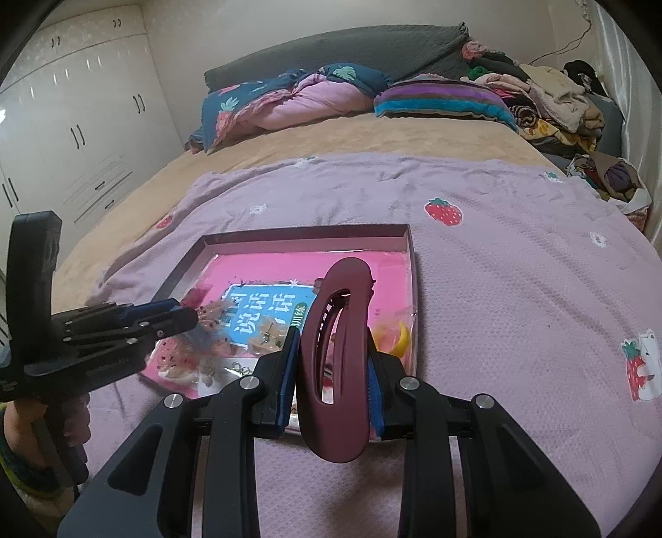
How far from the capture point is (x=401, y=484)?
125mm

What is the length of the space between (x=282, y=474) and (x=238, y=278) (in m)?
0.24

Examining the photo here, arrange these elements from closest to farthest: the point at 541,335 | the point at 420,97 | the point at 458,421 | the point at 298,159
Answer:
the point at 458,421, the point at 541,335, the point at 298,159, the point at 420,97

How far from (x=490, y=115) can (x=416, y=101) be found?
324 millimetres

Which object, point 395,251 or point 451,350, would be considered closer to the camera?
point 451,350

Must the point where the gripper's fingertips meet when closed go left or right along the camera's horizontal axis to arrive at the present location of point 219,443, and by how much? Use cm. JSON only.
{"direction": "left", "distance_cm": 2.9}

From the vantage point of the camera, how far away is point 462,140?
0.60 meters

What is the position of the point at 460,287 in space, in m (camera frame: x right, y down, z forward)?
(0.135, 0.016, 0.236)

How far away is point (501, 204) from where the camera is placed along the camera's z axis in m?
0.33

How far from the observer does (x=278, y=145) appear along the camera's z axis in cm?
86.4

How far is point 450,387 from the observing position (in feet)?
0.56

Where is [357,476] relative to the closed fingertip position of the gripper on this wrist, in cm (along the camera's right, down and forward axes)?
(2.0, 11.1, 0.9)

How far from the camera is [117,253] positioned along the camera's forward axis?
1.745 feet

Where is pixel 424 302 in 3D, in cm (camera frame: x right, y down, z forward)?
(9.3, 3.0, 23.5)

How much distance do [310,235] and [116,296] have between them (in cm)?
39.6

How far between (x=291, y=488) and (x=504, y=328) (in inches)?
8.92

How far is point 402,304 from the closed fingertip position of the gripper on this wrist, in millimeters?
136

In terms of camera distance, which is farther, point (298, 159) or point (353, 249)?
point (298, 159)

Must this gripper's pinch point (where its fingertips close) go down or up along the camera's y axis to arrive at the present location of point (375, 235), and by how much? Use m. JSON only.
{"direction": "up", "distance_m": 0.080}

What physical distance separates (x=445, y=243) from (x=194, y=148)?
1.61 m

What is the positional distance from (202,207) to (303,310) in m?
0.41

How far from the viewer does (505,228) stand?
11.11 inches

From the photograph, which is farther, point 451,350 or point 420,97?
point 420,97

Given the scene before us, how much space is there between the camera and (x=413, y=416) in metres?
0.06

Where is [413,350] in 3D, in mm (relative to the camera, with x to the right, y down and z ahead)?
(63, 58, 173)

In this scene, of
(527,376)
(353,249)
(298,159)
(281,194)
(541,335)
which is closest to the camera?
(527,376)

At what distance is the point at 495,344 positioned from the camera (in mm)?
183
